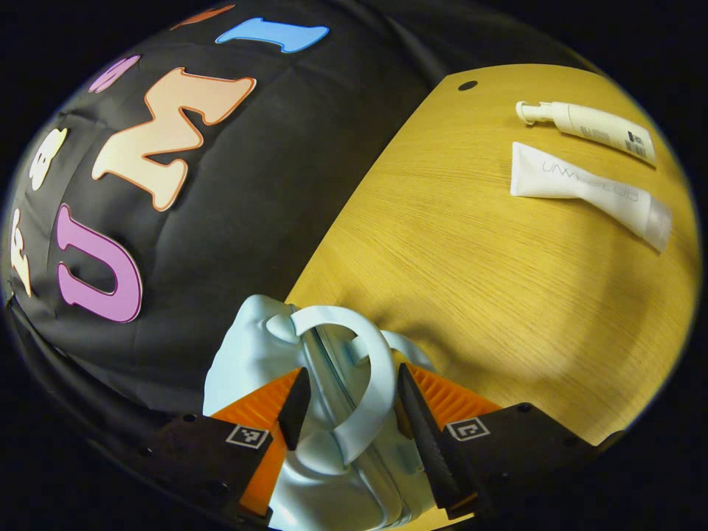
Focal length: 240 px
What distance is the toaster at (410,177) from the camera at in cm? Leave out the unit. No toaster in this image
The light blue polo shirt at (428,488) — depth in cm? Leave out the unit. Not visible
Judging by depth only, is the spot at pixel (423,212) nearer to the viewer than the spot at pixel (320,341)? Write 1 for yes and 0 for no. 0
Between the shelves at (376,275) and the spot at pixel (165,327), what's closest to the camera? No shelves in view
Estimate depth: the pale blue suitcase at (259,354). Give it in cm. Leave out the unit. 14.0
Does the photo show a wooden table? Write 1 for yes and 0 for no. 1
